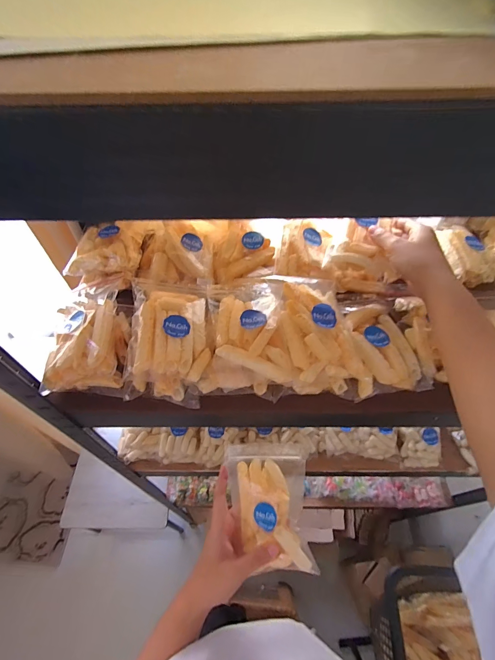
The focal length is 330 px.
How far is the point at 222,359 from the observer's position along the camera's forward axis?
1.145 ft

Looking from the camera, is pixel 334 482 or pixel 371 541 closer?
pixel 334 482

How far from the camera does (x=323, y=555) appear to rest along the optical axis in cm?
165.6

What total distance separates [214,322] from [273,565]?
0.276 metres

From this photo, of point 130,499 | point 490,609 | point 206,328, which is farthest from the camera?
point 130,499

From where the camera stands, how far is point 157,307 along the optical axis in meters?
0.368

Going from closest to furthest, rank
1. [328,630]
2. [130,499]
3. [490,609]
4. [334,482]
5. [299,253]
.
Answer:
1. [490,609]
2. [299,253]
3. [334,482]
4. [130,499]
5. [328,630]

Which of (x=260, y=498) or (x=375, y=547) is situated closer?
(x=260, y=498)

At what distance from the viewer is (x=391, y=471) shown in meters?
0.653

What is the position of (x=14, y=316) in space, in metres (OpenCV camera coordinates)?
(-0.815, -0.047, 1.107)

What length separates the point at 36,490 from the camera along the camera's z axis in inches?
72.63

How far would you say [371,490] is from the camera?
1139 millimetres

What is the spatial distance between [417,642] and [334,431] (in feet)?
1.643

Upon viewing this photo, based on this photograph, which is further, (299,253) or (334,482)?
(334,482)

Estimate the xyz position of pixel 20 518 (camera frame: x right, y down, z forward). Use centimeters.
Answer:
(-127.1, 105.6, 178.6)

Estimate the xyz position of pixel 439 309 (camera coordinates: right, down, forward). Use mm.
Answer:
(190, -20, 335)

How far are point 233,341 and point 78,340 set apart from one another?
0.163 meters

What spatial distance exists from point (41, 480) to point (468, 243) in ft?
7.425

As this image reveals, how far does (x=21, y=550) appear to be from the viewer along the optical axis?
170.2 cm

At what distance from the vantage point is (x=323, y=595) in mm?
1594

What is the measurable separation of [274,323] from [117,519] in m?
1.324

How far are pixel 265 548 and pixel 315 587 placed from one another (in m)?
1.632

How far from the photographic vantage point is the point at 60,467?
1.827m
